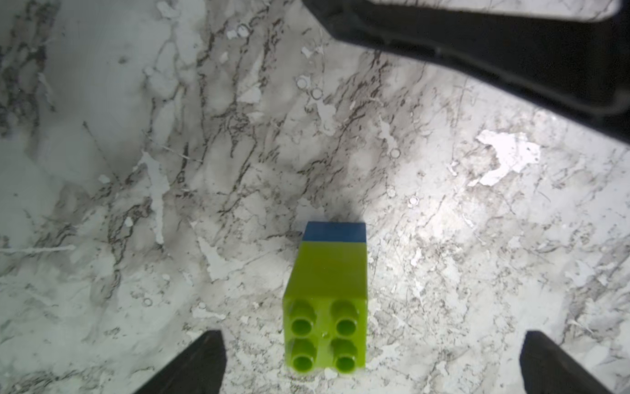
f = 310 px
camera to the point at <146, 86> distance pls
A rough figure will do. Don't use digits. Fifteen centimetres
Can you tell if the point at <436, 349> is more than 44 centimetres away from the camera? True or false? False
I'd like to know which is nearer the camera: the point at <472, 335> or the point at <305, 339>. The point at <305, 339>
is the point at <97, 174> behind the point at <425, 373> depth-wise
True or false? False
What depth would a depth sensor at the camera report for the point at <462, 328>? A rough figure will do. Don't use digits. Eighteen centimetres
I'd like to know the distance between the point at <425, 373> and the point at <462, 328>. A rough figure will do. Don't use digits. Four centimetres
